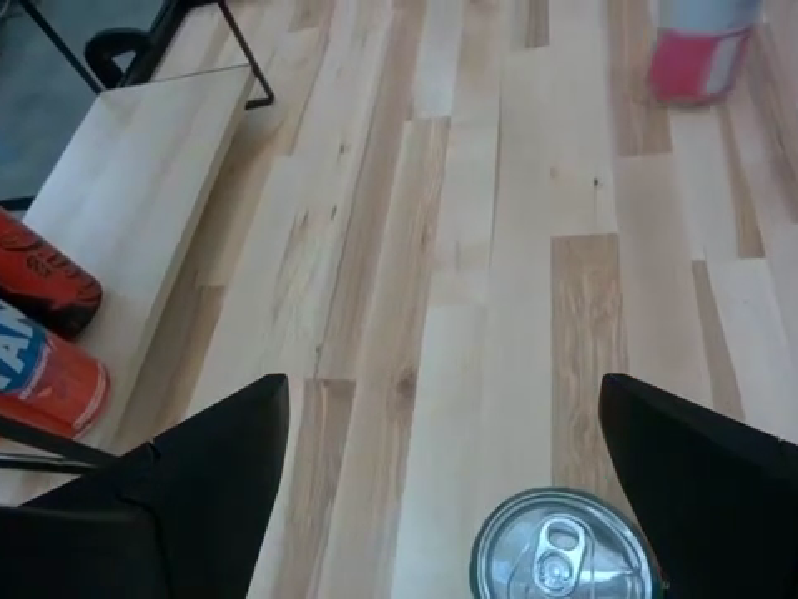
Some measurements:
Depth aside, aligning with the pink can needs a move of 0.20 metres to the right and 0.11 metres up.
